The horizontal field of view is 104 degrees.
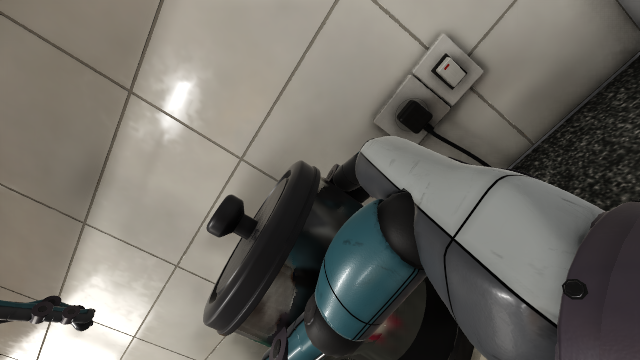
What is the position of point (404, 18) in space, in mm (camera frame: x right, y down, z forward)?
(113, -216, 338)

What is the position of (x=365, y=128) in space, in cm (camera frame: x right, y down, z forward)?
(7.3, -8.2, 40.4)

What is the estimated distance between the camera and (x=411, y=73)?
36.8 centimetres

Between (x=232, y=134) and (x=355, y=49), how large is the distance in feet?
0.750

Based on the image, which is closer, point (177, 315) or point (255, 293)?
point (255, 293)

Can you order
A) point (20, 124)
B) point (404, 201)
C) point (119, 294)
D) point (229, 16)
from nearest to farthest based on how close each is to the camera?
point (404, 201), point (229, 16), point (20, 124), point (119, 294)

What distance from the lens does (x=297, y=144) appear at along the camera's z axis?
41.7 cm

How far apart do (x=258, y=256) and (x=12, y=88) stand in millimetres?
538

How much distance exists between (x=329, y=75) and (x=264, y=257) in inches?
12.24

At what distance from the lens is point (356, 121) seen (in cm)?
39.9

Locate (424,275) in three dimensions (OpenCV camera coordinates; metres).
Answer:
(0.039, 0.036, 0.095)

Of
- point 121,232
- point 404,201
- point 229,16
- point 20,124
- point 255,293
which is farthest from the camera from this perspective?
point 121,232

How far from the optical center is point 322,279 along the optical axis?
110mm

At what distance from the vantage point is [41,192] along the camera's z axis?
46.6cm

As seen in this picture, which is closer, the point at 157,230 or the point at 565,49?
the point at 565,49

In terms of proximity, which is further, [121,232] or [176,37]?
[121,232]

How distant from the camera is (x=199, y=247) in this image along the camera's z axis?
517 mm

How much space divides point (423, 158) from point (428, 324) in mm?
183

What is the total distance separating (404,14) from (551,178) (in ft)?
1.013

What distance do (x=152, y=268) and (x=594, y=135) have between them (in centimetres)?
80.1

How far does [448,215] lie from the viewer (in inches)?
3.07

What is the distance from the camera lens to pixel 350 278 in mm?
98

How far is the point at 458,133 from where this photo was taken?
1.328 ft
